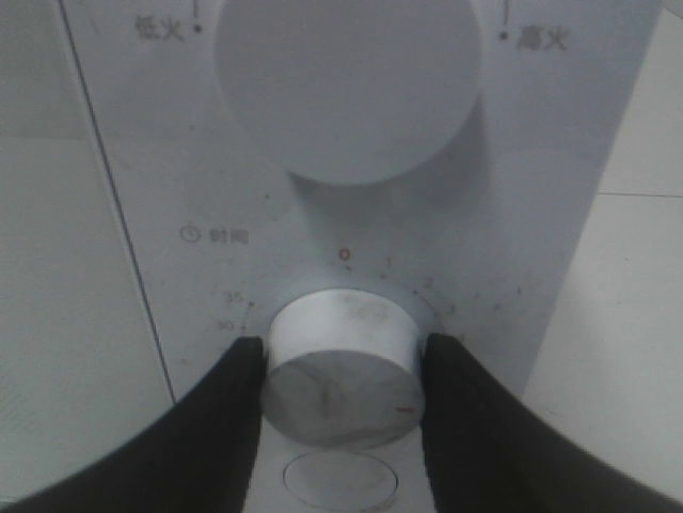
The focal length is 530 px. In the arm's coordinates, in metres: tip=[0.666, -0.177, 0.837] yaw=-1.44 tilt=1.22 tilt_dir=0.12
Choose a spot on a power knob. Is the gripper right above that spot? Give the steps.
Power knob: at (348, 84)
Where the gripper would land: (342, 374)
Gap right in the image ≈ -0.002 m
Gap up in the image ≈ -0.001 m
Image right, in the arm's axes = (cos(yaw), sin(yaw)) = (cos(-1.44), sin(-1.44)) = (0.130, -0.991)
Image up, in the arm's axes = (-sin(yaw), cos(yaw)) = (0.991, 0.130)
Move = gap right * image right + gap up * image up = -0.002 * (0.130, -0.991) + (-0.001) * (0.991, 0.130) = (-0.001, 0.002) m
Goal = tip + move = (0.666, -0.177) + (-0.001, 0.002) = (0.665, -0.175) m
Distance to move = sqrt((-0.001)^2 + 0.002^2) = 0.002 m
Lined up (within 0.02 m)? 0.002 < 0.02, so yes
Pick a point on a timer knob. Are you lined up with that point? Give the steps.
Timer knob: at (338, 374)
Where the gripper would land: (342, 374)
Gap right in the image ≈ -0.001 m
Gap up in the image ≈ -0.006 m
Image right, in the arm's axes = (cos(yaw), sin(yaw)) = (cos(-1.44), sin(-1.44)) = (0.130, -0.991)
Image up, in the arm's axes = (-sin(yaw), cos(yaw)) = (0.991, 0.130)
Move = gap right * image right + gap up * image up = -0.001 * (0.130, -0.991) + (-0.006) * (0.991, 0.130) = (-0.006, 0.000) m
Goal = tip + move = (0.666, -0.177) + (-0.006, 0.000) = (0.660, -0.177) m
Distance to move = sqrt((-0.006)^2 + 0.000^2) = 0.006 m
Lined up (within 0.02 m)? 0.006 < 0.02, so yes
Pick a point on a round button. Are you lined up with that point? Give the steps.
Round button: at (338, 478)
Where the gripper would land: (342, 374)
Gap right in the image ≈ 0.002 m
Gap up in the image ≈ 0.006 m, after correcting for the viewing angle (in raw pixels, the point is below the landing spot)
Image right, in the arm's axes = (cos(yaw), sin(yaw)) = (cos(-1.44), sin(-1.44)) = (0.130, -0.991)
Image up, in the arm's axes = (-sin(yaw), cos(yaw)) = (0.991, 0.130)
Move = gap right * image right + gap up * image up = 0.002 * (0.130, -0.991) + 0.006 * (0.991, 0.130) = (0.006, -0.001) m
Goal = tip + move = (0.666, -0.177) + (0.006, -0.001) = (0.672, -0.178) m
Distance to move = sqrt(0.006^2 + (-0.001)^2) = 0.006 m
Lined up (within 0.02 m)? 0.006 < 0.02, so yes
